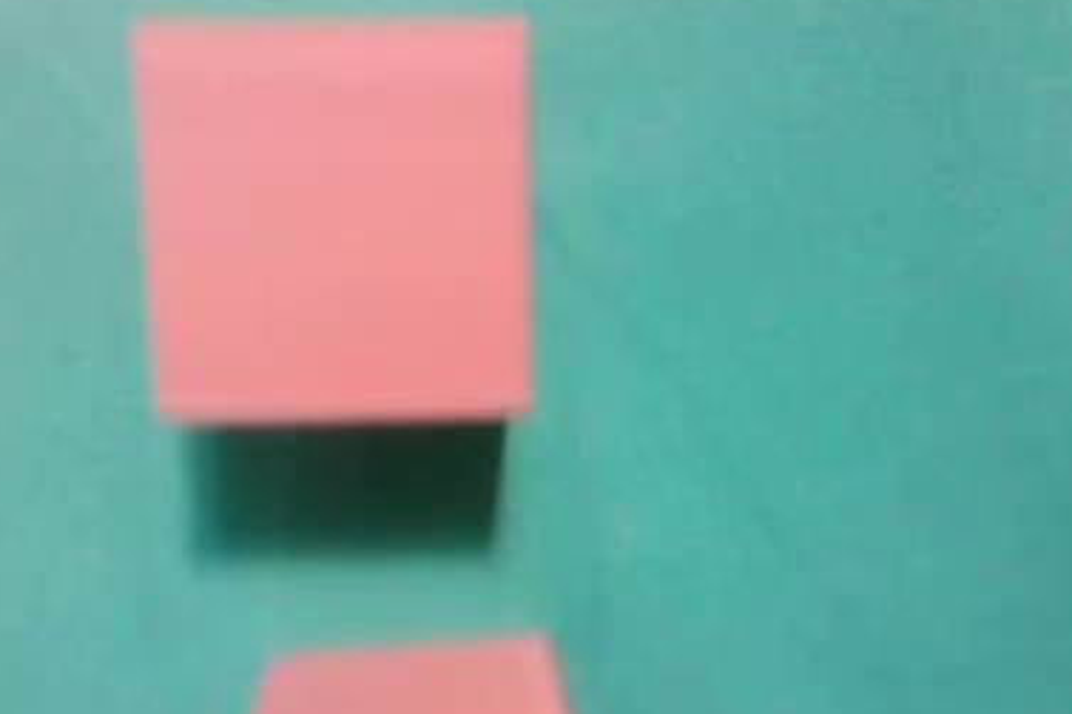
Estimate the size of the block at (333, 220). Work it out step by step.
Actual span ≈ 3.0 cm
Opposite edges: (331, 23), (337, 422)
Span in the image = √((337 - 331)² + (422 - 23)²) = 399 px
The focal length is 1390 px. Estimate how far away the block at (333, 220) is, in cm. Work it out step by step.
Depth = focal length · actual span / span in the image = 1390 · 3.0 / 399 = 10.5 cm
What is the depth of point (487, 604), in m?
0.145
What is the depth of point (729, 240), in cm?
13.7
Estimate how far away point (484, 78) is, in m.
0.105
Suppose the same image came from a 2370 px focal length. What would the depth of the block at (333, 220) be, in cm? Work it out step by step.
Depth = focal length · actual span / span in the image = 2370 · 3.0 / 399 = 17.8 cm
